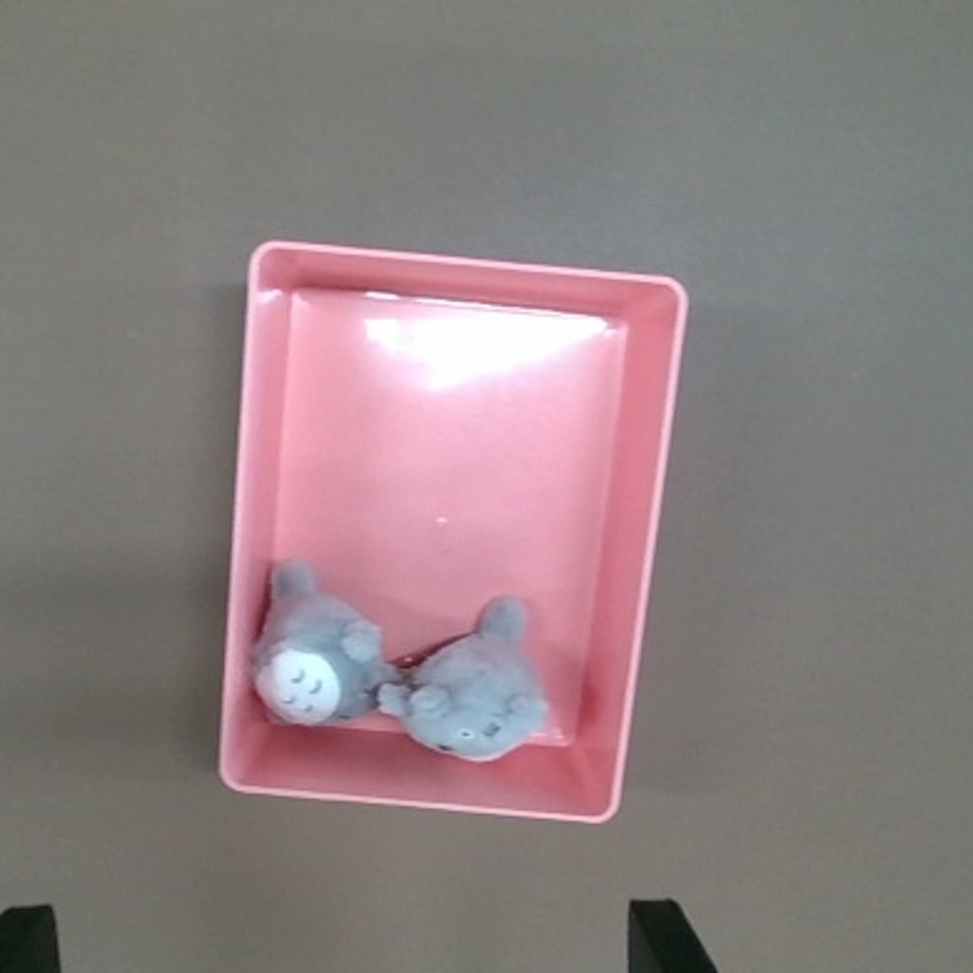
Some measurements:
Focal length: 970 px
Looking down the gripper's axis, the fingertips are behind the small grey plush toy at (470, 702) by 0.42 meters.
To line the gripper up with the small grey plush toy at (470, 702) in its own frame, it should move 0.05 meters right and 0.07 meters down.
